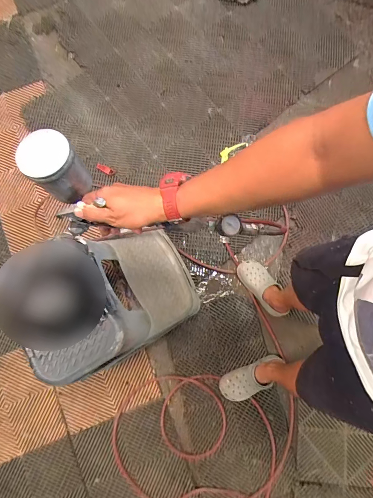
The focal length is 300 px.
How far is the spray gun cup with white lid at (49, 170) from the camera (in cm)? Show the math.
Endpoints: (25, 137), (84, 196)
Physical size: about 13.1 cm
Size in the image = sqrt((84 - 25)^2 + (196 - 137)^2) = 83 px
Distance from the camera = focal length * physical size / size in the image = 300 * 13.1 / 83 = 47.3 cm
